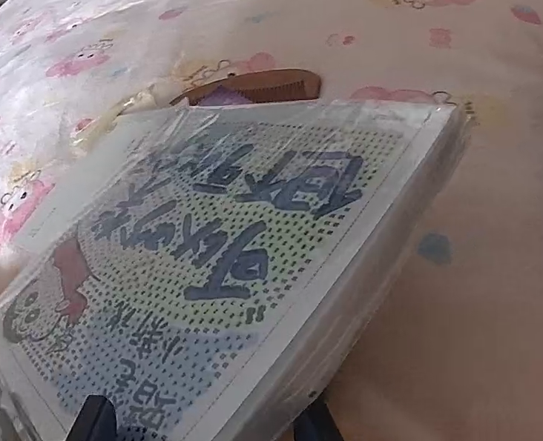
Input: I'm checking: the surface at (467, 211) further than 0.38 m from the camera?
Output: no
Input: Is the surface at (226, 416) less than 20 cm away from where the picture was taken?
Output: yes
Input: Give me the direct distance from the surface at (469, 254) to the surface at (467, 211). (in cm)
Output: About 2.7 cm.
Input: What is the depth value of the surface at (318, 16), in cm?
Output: The surface at (318, 16) sits about 39.5 cm away.
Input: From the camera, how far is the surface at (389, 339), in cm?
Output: The depth is 19.7 cm.
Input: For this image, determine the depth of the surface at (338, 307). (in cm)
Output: The camera is 12.3 cm from the surface at (338, 307).
